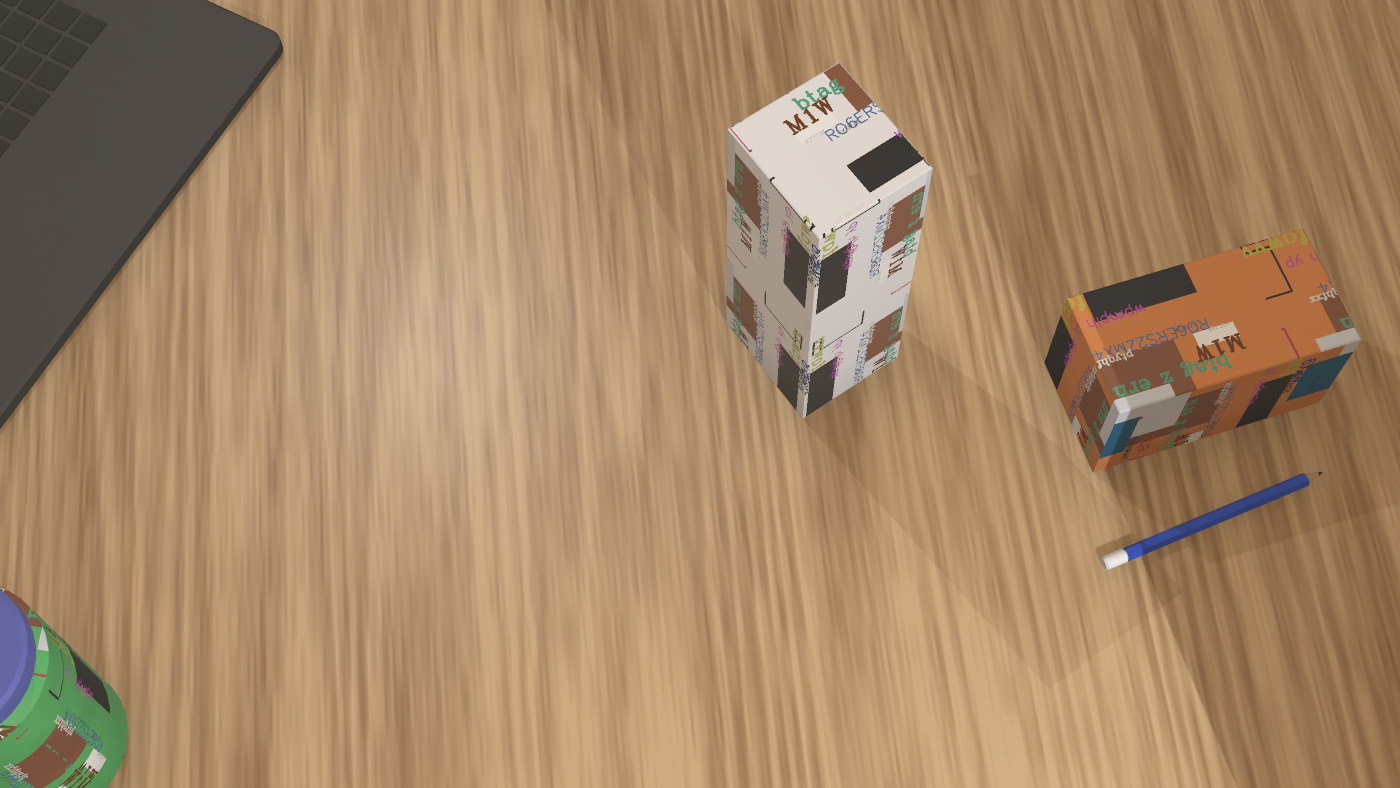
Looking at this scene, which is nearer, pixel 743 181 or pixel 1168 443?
pixel 743 181

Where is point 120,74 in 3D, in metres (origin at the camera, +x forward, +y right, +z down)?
(1.118, -0.340, -0.187)

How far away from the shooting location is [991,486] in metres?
1.015

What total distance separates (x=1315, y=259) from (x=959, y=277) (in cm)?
19.2

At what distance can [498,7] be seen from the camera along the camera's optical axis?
1.150 meters

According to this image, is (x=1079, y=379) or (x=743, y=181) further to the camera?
(x=1079, y=379)

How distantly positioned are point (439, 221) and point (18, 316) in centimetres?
23.6

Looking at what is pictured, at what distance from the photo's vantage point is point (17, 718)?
2.728ft

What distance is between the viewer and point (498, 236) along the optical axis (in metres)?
1.083

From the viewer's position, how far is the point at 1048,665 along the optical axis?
97.3 cm

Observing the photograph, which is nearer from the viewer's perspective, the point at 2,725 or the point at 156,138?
the point at 2,725

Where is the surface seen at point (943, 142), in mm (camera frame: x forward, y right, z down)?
(1106, 141, -146)

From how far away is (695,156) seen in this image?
1104 millimetres

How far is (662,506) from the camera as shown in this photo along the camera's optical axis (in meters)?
1.012

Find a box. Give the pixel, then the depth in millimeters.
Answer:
(1199, 349), 962 millimeters

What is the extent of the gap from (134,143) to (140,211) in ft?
0.151

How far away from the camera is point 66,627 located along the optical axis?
987 millimetres

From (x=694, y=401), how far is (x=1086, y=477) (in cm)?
21.4
